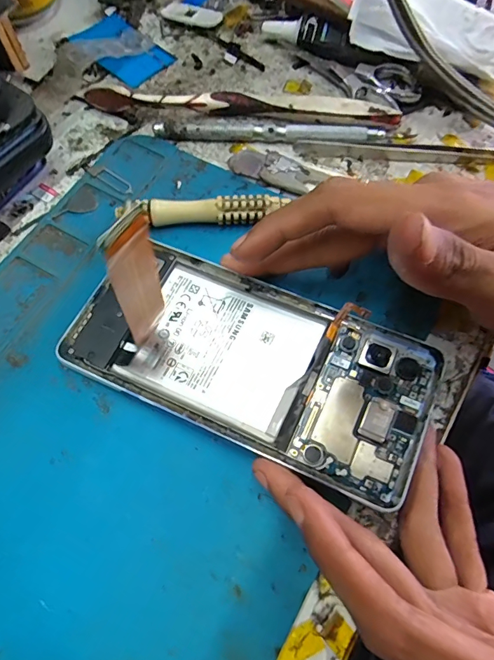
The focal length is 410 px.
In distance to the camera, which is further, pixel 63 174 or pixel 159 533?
pixel 63 174

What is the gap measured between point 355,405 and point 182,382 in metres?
0.07

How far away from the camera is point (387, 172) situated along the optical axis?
0.800 ft

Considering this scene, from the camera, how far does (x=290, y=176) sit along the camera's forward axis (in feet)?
0.76

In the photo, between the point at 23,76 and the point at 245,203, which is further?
the point at 23,76

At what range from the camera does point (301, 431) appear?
0.538ft

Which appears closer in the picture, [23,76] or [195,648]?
[195,648]

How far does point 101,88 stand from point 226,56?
87mm

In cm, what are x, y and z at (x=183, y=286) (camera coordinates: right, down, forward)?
(-3.0, -2.0, 19.7)

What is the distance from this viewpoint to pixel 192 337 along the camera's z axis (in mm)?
184

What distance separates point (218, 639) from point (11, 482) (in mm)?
104

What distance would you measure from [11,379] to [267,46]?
263 mm

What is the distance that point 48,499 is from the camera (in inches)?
6.54

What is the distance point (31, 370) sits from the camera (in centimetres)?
18.6

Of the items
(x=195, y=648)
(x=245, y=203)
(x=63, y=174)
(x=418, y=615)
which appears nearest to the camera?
(x=418, y=615)

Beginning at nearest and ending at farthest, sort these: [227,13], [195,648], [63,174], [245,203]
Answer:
[195,648], [245,203], [63,174], [227,13]

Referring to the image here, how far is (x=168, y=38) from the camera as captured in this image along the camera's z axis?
292 mm

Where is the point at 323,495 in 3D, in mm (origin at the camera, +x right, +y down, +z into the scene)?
(29, 63, 152)

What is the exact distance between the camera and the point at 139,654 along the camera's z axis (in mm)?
142

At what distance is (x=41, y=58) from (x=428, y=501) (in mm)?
338

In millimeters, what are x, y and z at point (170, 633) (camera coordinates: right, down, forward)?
(-28, 112, 145)

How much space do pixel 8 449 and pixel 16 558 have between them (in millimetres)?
44

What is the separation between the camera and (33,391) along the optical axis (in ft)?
0.60
